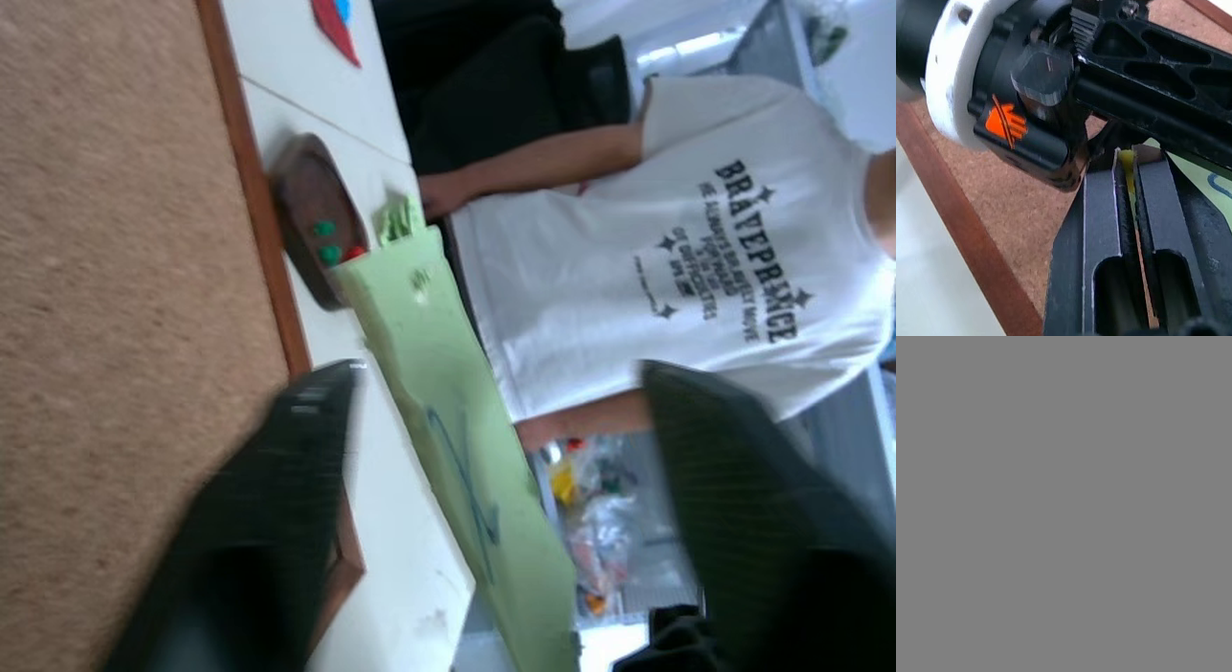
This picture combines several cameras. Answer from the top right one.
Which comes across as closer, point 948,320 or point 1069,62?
point 1069,62

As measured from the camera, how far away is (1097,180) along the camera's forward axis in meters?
0.09

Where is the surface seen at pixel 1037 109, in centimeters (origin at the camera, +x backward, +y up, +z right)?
(-9.3, 1.4, -0.6)

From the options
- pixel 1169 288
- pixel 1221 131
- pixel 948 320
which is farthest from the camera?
pixel 948 320

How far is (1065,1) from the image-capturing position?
0.10 metres

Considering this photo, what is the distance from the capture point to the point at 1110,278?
0.212 ft

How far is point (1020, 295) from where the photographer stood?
0.20m

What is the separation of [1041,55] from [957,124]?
31 millimetres

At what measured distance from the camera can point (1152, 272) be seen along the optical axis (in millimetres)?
66

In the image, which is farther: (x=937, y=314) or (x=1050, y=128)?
(x=937, y=314)

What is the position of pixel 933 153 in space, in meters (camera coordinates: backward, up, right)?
(-0.253, 0.010, -0.084)

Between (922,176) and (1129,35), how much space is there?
18.7 cm

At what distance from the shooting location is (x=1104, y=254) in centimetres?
6.6

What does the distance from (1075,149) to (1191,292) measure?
0.168 ft

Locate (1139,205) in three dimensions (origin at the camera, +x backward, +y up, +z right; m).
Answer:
(-0.077, -0.008, 0.015)

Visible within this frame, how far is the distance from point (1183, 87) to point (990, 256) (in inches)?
6.30

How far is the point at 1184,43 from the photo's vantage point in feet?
0.29

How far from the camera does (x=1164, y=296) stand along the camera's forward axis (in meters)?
0.06

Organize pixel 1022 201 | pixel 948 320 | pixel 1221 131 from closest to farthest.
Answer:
pixel 1221 131 → pixel 948 320 → pixel 1022 201

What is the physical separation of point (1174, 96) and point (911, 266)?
0.610 ft

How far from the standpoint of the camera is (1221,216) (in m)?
0.07

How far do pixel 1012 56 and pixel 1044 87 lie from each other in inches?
0.58
